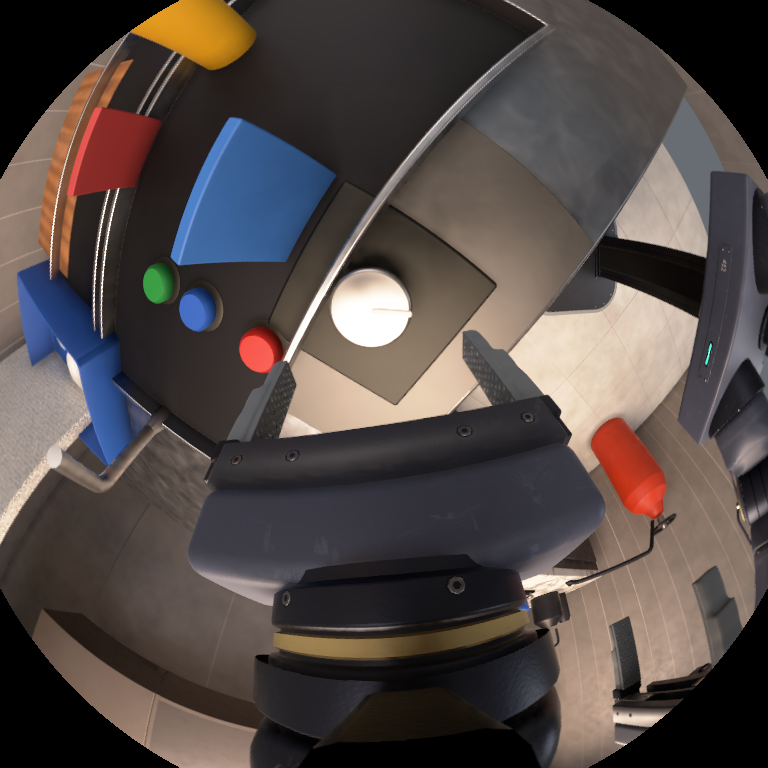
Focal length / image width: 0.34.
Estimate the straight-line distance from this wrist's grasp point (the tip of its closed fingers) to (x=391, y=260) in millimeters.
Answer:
118

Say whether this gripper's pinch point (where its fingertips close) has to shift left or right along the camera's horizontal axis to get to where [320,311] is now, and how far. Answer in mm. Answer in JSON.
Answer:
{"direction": "left", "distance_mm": 59}

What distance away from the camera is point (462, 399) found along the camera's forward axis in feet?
1.024

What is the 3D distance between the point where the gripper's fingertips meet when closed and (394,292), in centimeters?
8.2

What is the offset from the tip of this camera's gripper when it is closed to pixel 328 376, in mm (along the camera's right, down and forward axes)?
(-60, 7, 140)

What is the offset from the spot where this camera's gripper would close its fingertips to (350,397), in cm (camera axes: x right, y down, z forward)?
(-3.6, 3.3, 15.3)

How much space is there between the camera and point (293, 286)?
0.799ft

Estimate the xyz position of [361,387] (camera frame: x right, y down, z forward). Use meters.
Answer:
(-0.026, 0.004, 0.307)

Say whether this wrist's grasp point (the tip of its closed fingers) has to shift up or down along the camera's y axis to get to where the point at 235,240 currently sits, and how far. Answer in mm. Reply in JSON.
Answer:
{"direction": "up", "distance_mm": 89}

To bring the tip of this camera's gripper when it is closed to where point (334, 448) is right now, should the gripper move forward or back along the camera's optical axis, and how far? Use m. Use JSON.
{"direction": "back", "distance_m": 0.090}

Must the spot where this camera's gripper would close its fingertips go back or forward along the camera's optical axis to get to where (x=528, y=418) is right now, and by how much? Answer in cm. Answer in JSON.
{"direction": "back", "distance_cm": 9.3}

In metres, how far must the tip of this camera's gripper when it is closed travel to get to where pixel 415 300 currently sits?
0.110

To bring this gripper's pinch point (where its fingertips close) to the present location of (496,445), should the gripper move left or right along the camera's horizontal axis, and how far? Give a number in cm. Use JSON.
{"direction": "right", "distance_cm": 3.5}

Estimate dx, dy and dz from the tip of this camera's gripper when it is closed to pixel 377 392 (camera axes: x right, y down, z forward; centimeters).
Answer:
(-0.3, 2.6, 13.9)

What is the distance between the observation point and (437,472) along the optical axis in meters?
0.062

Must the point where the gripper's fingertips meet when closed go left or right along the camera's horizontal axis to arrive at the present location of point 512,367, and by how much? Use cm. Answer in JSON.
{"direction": "right", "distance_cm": 6.6}

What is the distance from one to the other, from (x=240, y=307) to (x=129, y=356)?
29.4 cm

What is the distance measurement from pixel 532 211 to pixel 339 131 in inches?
7.86

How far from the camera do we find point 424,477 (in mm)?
60

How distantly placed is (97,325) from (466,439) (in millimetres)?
569
